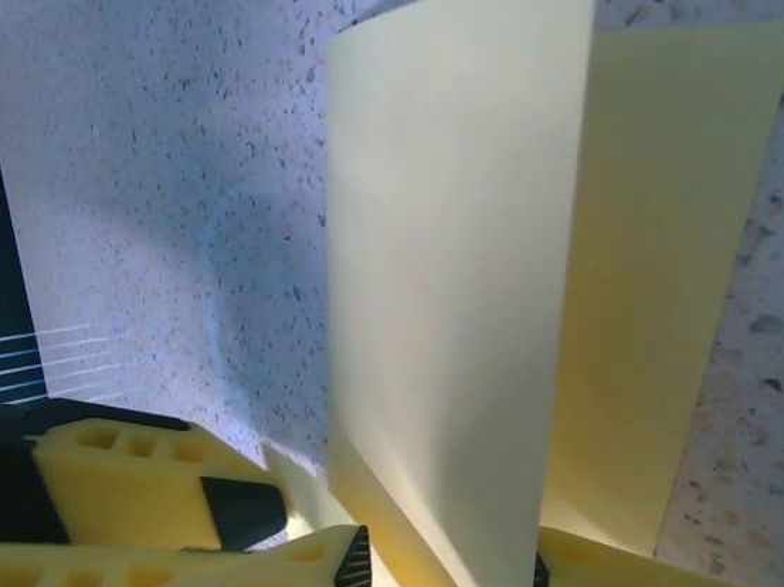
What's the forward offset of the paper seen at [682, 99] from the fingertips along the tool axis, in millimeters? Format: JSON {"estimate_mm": 15}
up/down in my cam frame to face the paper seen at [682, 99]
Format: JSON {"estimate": "up"}
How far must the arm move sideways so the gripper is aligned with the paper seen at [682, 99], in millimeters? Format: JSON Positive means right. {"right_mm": 33}
